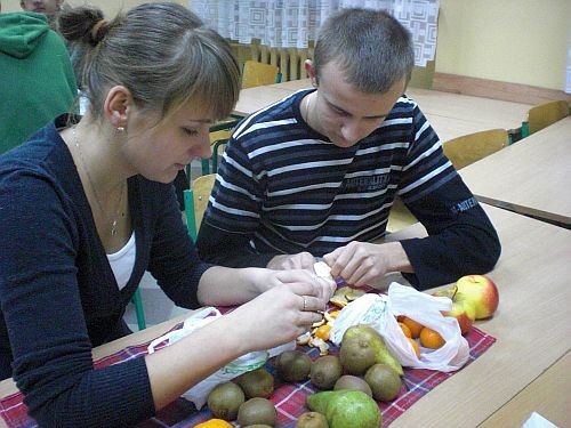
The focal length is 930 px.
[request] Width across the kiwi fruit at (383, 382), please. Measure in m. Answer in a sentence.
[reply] A grasp on the kiwi fruit at (383, 382) requires a jaw opening of about 0.05 meters.
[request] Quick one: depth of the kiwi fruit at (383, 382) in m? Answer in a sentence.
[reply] The distance from the camera to the kiwi fruit at (383, 382) is 1.29 meters.
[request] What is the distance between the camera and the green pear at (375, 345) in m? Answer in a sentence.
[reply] The green pear at (375, 345) lies at roughly 1.35 meters from the camera.
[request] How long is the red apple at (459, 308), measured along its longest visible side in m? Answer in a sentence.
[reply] The actual length of the red apple at (459, 308) is close to 0.07 meters.
